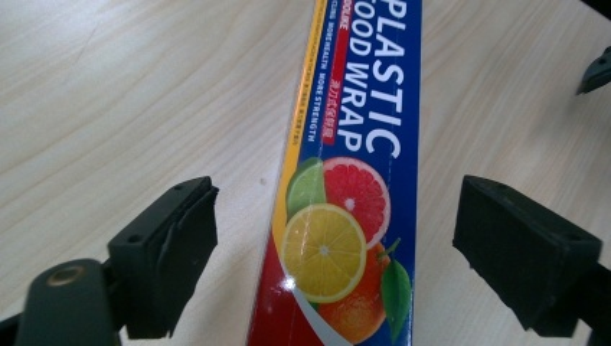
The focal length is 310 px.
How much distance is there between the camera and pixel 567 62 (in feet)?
0.766

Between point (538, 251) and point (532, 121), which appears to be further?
point (532, 121)

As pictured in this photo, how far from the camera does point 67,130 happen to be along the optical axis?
0.157m

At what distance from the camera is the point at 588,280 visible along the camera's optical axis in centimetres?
6.5

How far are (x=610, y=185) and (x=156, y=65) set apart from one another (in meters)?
0.290

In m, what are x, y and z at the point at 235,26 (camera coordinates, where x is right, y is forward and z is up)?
(-0.044, 0.197, 0.093)

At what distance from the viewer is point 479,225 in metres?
0.088

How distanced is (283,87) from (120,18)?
0.105 metres

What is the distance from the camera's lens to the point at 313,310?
0.377 feet

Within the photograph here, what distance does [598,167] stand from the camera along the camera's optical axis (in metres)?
0.203

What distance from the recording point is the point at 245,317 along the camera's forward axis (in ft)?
0.466

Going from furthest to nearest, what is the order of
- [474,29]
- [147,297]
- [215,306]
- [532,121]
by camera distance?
[474,29], [532,121], [215,306], [147,297]

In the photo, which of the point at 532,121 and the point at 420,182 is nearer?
the point at 420,182

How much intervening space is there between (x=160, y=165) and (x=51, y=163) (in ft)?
0.165

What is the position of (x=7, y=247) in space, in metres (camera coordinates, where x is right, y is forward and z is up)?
(-0.130, 0.136, -0.032)

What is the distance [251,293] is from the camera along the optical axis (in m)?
0.146

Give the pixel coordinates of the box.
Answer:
[345, 216]

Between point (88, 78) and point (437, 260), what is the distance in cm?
21.2
